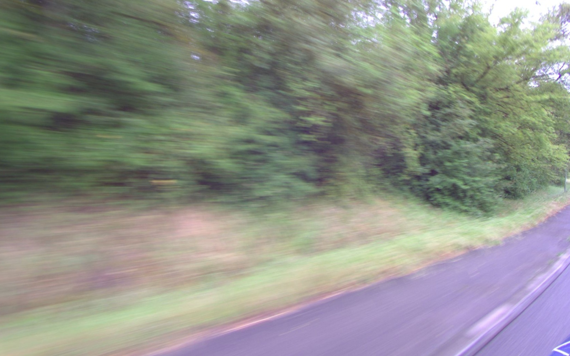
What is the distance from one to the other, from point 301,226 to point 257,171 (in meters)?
1.39

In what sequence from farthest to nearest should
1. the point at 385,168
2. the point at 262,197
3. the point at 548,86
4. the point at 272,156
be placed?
the point at 548,86
the point at 385,168
the point at 272,156
the point at 262,197

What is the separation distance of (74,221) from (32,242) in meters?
0.72

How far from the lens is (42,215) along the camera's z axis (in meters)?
4.65

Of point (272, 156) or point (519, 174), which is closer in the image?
point (272, 156)

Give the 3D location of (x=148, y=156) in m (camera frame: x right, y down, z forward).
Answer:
(-1.96, -0.30, 4.97)

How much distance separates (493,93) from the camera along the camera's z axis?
45.7 feet

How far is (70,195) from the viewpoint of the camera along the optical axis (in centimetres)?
503

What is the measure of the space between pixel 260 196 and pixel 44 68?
149 inches

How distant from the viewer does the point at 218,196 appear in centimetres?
664

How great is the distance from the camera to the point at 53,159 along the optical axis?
16.3 feet

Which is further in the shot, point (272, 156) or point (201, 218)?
point (272, 156)

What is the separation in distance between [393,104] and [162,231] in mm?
4631

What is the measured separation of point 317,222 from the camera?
6674mm

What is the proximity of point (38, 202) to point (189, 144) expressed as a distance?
2.19m

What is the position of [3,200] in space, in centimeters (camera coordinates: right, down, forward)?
(-372, 29, 458)

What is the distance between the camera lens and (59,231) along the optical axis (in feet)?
14.5

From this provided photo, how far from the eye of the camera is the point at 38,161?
17.0ft

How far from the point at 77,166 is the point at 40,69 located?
59.8 inches

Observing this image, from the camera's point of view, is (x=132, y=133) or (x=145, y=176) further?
(x=145, y=176)

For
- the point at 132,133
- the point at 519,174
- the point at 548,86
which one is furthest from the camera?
the point at 519,174

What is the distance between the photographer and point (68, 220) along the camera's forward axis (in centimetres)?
478

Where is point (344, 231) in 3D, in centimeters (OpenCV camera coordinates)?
(121, 105, 690)
